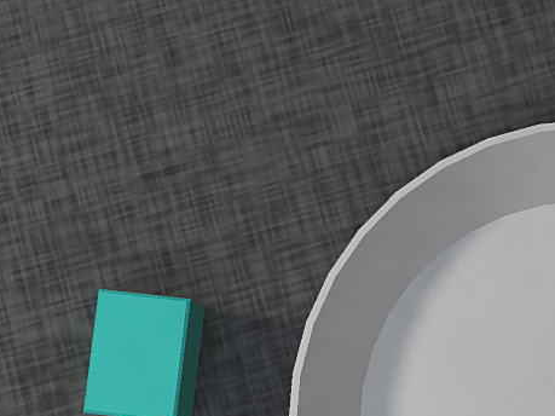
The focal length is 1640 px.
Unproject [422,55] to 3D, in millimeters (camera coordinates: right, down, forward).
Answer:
(62, -65, 699)

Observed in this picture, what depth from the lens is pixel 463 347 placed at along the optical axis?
67.7 cm

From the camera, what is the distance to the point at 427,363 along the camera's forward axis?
2.221 feet

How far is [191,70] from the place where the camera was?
704 millimetres

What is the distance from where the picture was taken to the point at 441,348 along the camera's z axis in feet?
2.222

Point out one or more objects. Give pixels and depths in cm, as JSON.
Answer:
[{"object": "block", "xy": [144, 357], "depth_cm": 63.7}]

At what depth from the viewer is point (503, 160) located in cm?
65.5

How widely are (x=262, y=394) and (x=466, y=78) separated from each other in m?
0.159

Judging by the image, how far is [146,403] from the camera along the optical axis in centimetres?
63.4

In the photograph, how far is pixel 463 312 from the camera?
0.679m

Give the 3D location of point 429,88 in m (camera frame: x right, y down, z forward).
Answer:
(0.065, -0.051, 0.696)

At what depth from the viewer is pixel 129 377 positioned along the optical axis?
636 millimetres

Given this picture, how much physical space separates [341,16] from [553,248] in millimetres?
134
